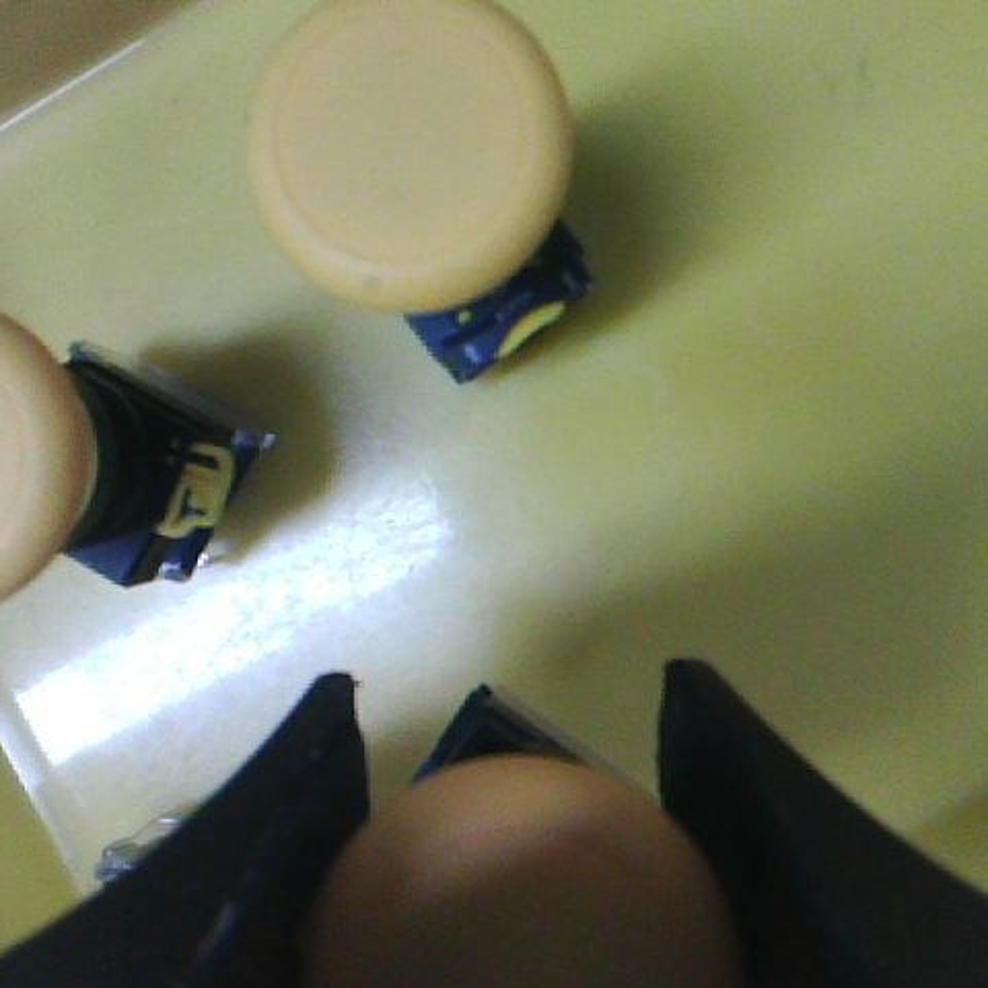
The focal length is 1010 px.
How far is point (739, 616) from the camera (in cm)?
18.9
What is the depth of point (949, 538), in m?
0.187
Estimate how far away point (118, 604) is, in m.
0.198
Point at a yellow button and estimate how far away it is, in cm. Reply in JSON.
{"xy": [412, 128], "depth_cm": 12.0}
